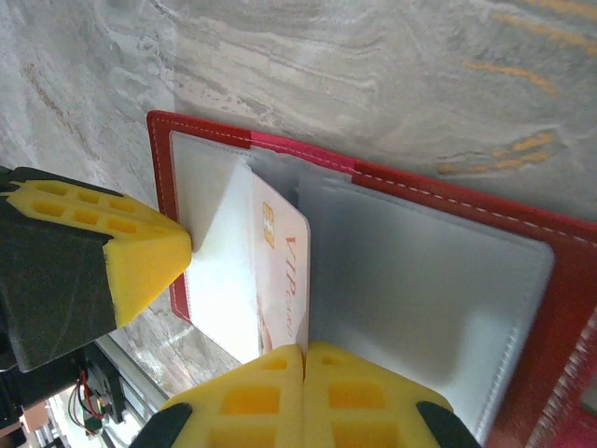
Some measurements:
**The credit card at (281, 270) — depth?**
About 0.106m.

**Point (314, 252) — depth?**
About 0.115m.

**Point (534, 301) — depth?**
About 0.075m.

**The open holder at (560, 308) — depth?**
About 0.072m.

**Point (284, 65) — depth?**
About 0.105m.

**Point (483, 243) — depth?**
About 0.078m.

